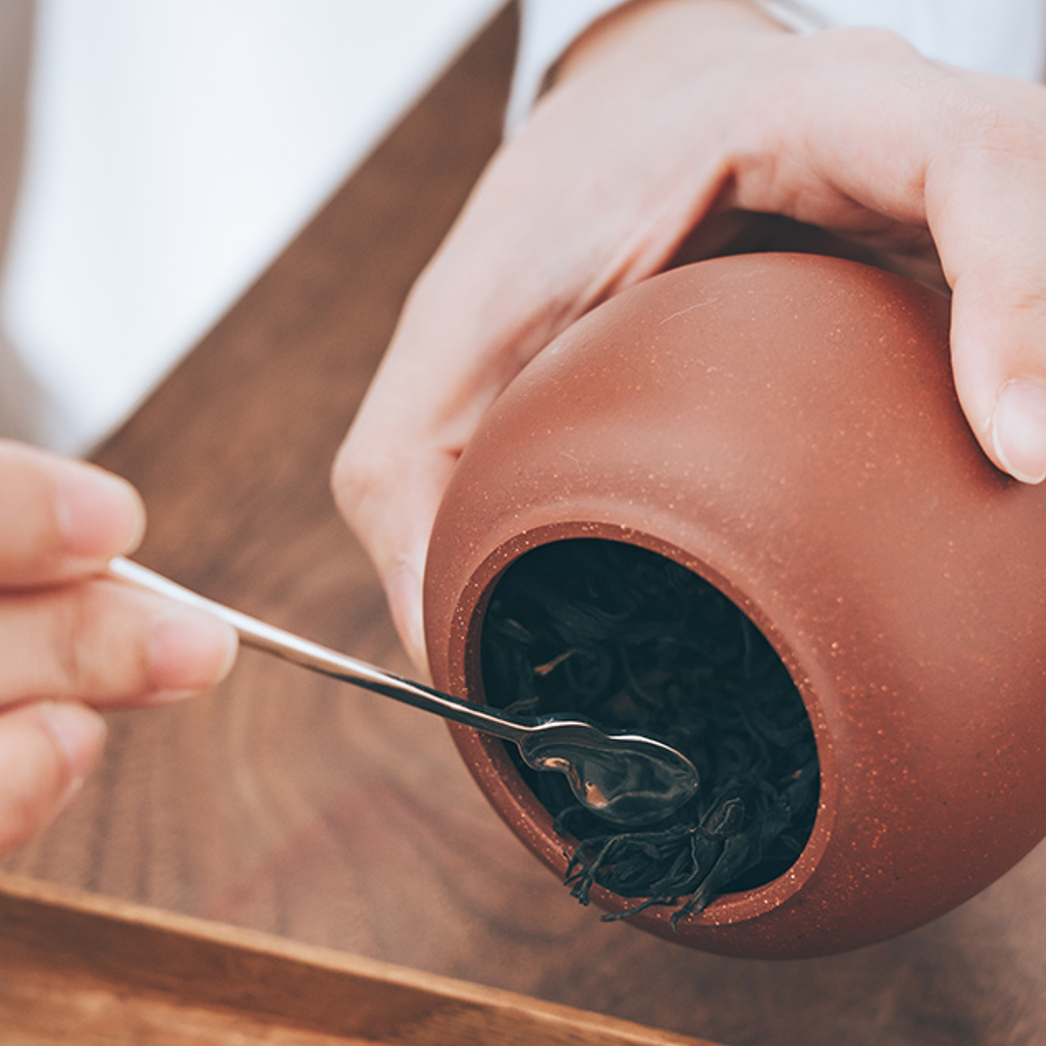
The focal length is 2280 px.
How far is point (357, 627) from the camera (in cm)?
41.7
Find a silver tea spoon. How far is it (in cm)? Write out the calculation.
Pixel: (538, 741)
Edges: (108, 570), (687, 799)
Size in pixels = √((687 − 108)² + (799 − 570)²) = 623 px
Physical size ≈ 8.3 cm
Depth = focal length × physical size / size in pixels = 2280 × 8.3 / 623 = 30.4 cm
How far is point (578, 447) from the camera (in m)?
0.284
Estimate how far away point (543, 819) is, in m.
0.308
